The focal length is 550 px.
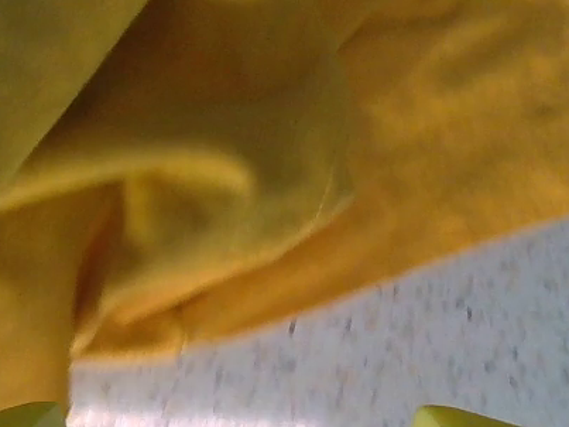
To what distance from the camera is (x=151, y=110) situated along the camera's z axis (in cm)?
11.2

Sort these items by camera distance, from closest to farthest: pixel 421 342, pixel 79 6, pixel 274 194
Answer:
pixel 79 6 < pixel 274 194 < pixel 421 342

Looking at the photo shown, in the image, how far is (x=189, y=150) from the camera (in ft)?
0.361

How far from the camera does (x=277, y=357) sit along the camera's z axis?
0.539 feet

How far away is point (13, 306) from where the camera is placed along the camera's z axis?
11.7 cm

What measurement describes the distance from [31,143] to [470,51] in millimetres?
123

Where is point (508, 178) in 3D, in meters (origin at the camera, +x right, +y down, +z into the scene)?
(0.067, -0.010, 0.172)

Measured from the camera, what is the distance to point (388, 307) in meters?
0.172

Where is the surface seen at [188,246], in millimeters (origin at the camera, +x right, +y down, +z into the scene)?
(-21, 7, 119)

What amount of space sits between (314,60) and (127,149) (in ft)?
0.152

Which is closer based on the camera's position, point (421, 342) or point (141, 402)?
point (141, 402)

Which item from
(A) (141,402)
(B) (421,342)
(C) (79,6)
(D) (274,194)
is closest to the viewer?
(C) (79,6)

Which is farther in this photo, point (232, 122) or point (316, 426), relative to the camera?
point (316, 426)

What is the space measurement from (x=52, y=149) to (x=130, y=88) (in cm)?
2.1

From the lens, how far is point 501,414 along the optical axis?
7.58 inches

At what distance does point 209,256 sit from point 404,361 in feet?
0.283

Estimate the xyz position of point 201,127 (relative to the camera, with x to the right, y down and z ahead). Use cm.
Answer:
(-1.7, -1.7, 11.1)

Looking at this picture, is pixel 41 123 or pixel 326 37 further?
pixel 326 37

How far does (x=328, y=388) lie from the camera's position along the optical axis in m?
0.171

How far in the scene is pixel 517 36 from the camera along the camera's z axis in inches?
6.54

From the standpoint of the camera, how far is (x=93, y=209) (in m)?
0.120

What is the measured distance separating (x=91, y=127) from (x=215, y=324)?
0.067m

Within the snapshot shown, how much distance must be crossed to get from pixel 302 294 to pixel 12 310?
0.078 meters
